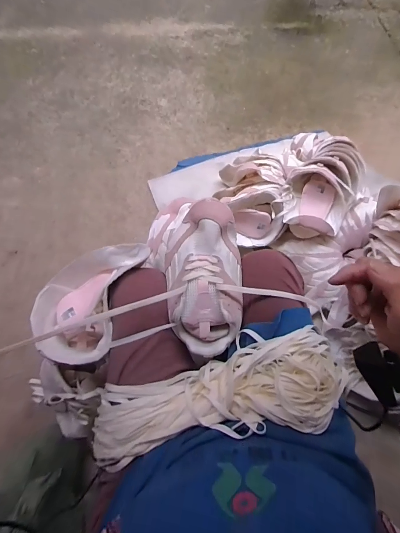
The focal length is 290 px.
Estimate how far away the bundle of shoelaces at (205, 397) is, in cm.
42.7
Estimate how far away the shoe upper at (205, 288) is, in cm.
47.2
